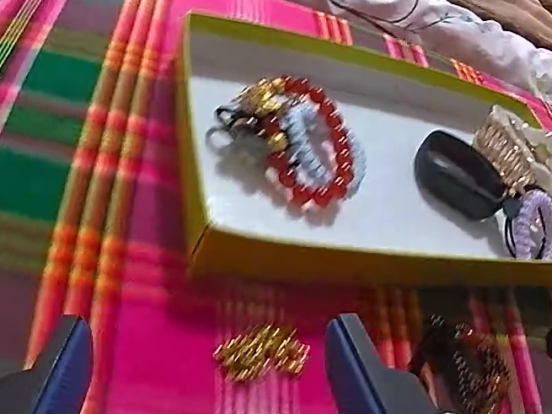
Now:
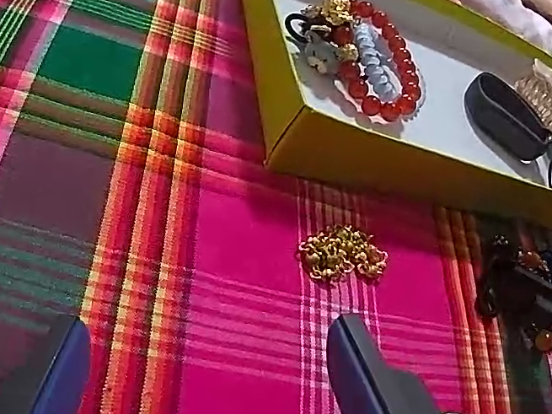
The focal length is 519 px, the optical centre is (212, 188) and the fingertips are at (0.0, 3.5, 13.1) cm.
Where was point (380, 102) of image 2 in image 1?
[310, 190]
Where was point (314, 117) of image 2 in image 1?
[217, 234]
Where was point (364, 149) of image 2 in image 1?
[276, 254]
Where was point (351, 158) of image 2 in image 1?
[266, 262]
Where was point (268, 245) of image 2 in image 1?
[185, 353]
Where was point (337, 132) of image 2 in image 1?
[243, 244]
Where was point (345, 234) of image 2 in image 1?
[266, 333]
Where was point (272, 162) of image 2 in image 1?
[192, 268]
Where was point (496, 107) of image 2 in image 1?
[446, 169]
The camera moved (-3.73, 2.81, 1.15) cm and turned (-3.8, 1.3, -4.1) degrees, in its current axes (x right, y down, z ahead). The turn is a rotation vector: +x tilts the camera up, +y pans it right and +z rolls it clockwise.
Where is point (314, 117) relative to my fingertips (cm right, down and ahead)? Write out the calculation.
Same point in image 1: (217, 234)
Lens distortion: small
Corrected for the turn = (217, 234) rotated by (3.8, -1.3, 4.1) degrees = (203, 199)
Parallax in x = 203 - 314 = -111 px
Pixels from centre = 203 - 212 = -9 px
Depth = (focal length * move right - pixels from centre * move ahead) / parallax = (519 * (-3.73) - (-9) * 1.15) / (-111) = (-1935.87 - (-10.35)) / (-111) = -1925.52 / (-111) = 17.3 cm
Right of the camera = (x - centre x) * depth / focal length = (314 - 212) * 17.3 / 519 = 3.4 cm
Down from the camera = (y - centre y) * depth / focal length = (117 - 188) * 17.3 / 519 = -2.4 cm
From the fingertips = (right, down, depth) - fingertips = (3.4, -2.4, 17.3) - (0.0, 3.5, 13.1) = (3.4, -5.9, 4.2) cm
Would closing now pinch that exact spot? no
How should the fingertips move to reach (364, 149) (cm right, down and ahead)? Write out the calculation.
Same point in image 1: (276, 254)
Lens distortion: small
Corrected for the turn = (276, 254) rotated by (3.8, -1.3, 4.1) degrees = (260, 223)
Parallax in x = 260 - 364 = -104 px
Pixels from centre = 260 - 212 = 48 px
Depth = (focal length * move right - pixels from centre * move ahead) / parallax = (519 * (-3.73) - 48 * 1.15) / (-104) = (-1935.87 - 55.2) / (-104) = -1991.07 / (-104) = 19.1 cm
Right of the camera ≈ 5.8 cm
Down from the camera ≈ -1.5 cm
From the fingertips = (right, down, depth) - fingertips = (5.8, -1.5, 19.1) - (0.0, 3.5, 13.1) = (5.8, -5.0, 6.0) cm
Would closing now pinch that exact spot? no
